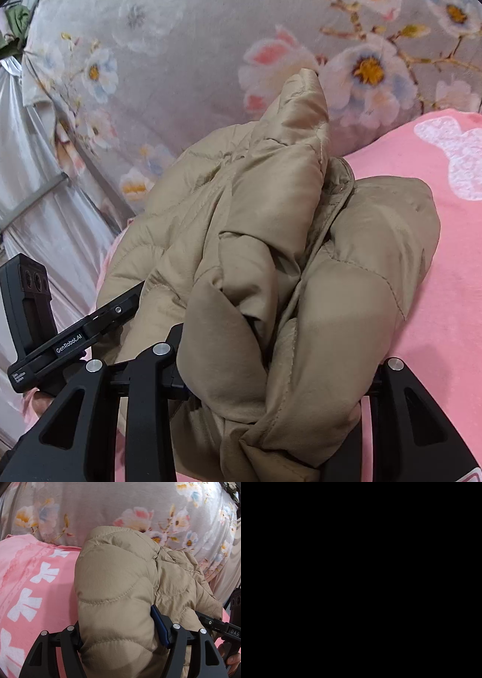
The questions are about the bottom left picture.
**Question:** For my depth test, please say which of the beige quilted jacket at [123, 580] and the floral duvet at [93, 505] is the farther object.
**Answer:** The floral duvet

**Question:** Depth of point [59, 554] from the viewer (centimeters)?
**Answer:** Around 37.9cm

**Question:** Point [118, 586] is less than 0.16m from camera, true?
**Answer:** Yep

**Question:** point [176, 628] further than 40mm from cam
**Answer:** Yep

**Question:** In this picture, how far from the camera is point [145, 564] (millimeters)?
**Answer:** Around 114mm

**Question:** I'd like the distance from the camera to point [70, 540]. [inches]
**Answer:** Around 17.1in

